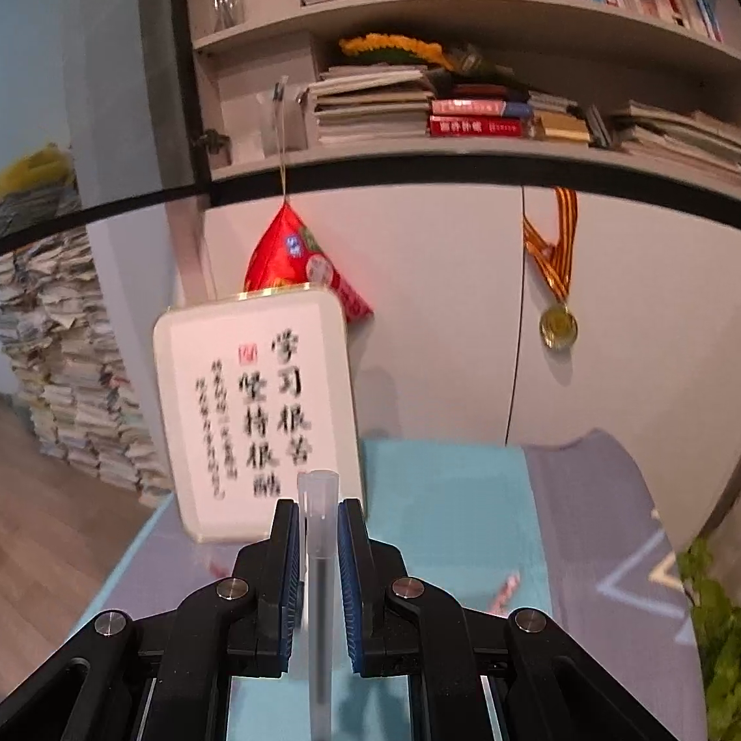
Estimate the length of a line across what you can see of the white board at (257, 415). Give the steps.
Physical span ~ 18.9 cm
Opposite edges: (164, 427), (352, 404)
Span in pixels = sqrt((352 - 164)**2 + (427 - 404)**2) = 189 px
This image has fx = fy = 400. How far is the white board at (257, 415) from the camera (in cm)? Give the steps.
Depth = focal length * physical span / span in pixels = 400 * 18.9 / 189 = 40.0 cm
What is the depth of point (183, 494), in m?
0.393
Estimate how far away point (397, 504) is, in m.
0.415
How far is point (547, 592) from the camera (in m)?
0.287
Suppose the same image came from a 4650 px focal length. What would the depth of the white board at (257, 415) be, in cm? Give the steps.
Depth = focal length * physical span / span in pixels = 4650 * 18.9 / 189 = 465.0 cm
